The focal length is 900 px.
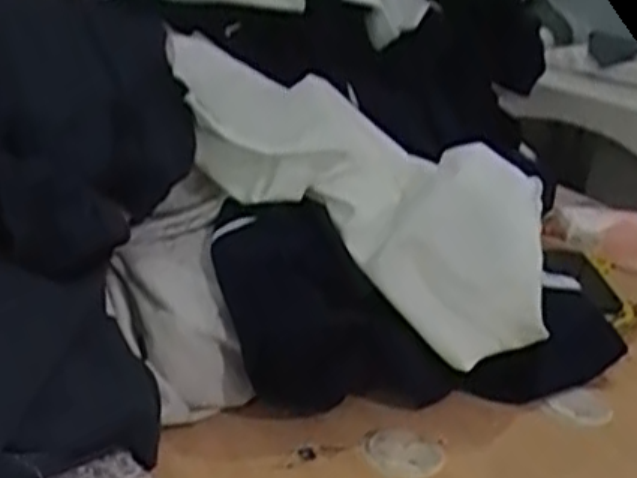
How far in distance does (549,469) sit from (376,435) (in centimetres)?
14.5

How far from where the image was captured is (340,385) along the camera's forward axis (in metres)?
0.790

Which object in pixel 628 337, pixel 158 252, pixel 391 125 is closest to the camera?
pixel 158 252

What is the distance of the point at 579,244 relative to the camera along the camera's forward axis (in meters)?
1.154

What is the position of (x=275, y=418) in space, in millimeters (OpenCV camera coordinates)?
(-37, 154, 772)

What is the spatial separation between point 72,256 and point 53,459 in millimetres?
200

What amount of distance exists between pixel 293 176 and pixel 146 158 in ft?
0.436

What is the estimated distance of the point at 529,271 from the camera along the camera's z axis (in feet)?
2.521

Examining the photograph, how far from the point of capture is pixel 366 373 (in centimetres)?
79.3

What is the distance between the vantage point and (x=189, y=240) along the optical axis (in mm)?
806

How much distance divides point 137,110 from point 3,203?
0.164 metres

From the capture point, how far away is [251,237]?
80.0 centimetres

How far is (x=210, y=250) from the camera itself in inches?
31.14

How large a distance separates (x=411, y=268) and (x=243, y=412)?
18.9cm

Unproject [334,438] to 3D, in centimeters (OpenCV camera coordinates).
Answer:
(1.4, 16.5, 74.6)

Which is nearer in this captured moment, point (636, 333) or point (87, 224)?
point (87, 224)

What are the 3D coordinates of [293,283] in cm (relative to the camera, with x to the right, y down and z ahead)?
(-2.2, 3.9, 78.2)

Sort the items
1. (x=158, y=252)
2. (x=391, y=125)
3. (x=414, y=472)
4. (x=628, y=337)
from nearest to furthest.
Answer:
(x=414, y=472)
(x=158, y=252)
(x=628, y=337)
(x=391, y=125)

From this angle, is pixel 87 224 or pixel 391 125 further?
pixel 391 125

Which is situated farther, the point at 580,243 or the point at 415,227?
the point at 580,243

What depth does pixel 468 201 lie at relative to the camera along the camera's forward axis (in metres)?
0.756

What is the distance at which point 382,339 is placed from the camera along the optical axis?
0.796m

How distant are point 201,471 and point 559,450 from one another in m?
0.316
